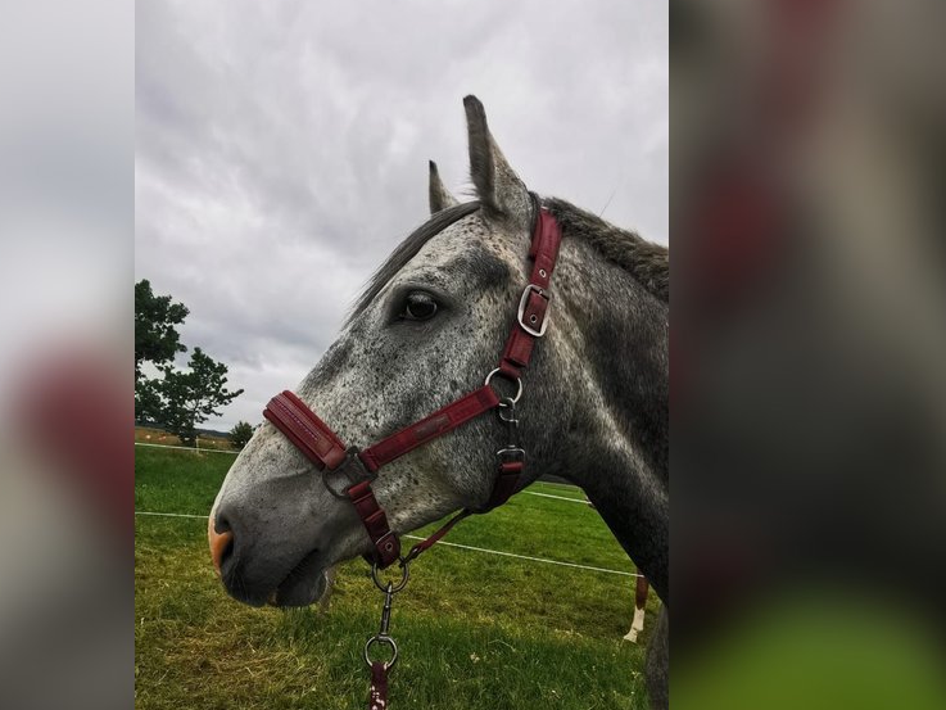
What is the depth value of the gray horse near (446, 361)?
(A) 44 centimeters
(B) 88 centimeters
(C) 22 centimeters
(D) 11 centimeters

B

